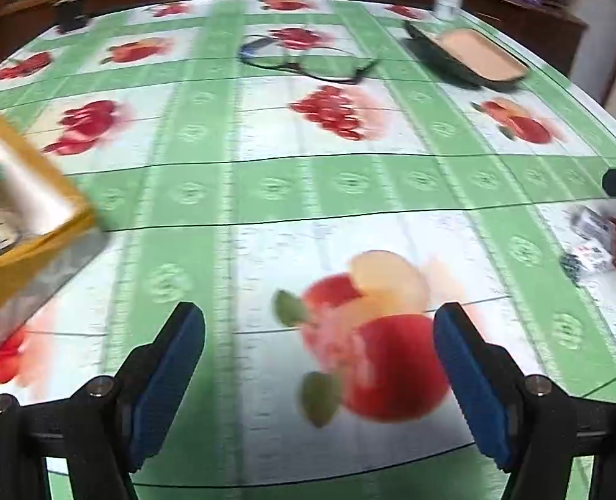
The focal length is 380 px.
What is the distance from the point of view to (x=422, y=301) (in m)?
0.18

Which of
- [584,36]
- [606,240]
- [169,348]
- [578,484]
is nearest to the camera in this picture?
[169,348]

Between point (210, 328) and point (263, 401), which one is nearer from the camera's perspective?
point (263, 401)

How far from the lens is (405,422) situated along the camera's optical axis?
0.468 feet

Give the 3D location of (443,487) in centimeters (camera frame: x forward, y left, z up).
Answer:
(12.3, -5.2, -9.6)

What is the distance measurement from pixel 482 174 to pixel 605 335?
0.15 m

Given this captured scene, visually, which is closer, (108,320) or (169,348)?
(169,348)

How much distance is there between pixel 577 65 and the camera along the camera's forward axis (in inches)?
49.05

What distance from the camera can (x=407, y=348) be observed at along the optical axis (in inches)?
6.54

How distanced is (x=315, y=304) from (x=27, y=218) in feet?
0.61

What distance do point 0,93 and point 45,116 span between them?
0.15 m

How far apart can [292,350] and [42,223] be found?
170mm

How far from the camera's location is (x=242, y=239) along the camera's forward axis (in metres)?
0.20

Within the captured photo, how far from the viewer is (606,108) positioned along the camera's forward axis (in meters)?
0.98

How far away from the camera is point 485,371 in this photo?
8.0cm

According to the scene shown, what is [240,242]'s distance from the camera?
20.2 cm

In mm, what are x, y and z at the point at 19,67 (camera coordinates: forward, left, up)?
(373, 408, 237)
